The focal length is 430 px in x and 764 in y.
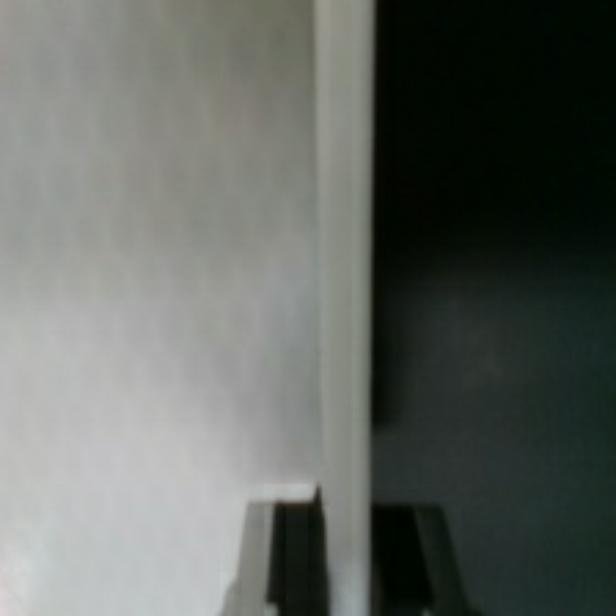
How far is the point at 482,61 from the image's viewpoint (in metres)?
0.098

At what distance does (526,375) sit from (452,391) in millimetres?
19

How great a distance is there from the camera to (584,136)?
10.1 centimetres

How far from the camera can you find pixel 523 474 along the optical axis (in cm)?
12.3

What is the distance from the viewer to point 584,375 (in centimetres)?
11.5

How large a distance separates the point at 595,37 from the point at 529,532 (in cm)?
7.7

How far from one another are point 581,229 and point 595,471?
0.042 m

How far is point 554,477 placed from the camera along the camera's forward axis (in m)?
0.123

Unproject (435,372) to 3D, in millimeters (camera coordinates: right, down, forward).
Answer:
(33, 10, 116)

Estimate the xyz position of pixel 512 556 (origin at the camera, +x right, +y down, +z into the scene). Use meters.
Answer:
(0.059, 0.042, 0.129)

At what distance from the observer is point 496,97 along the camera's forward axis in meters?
0.100

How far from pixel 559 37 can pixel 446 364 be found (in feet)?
0.164

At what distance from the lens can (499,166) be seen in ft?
0.338

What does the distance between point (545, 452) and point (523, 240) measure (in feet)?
0.121

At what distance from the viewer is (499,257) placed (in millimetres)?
108

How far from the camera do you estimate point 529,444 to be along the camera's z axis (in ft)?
0.395

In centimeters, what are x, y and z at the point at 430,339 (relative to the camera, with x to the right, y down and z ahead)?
(3.1, 0.5, 11.3)

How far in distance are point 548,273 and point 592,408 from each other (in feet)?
0.090
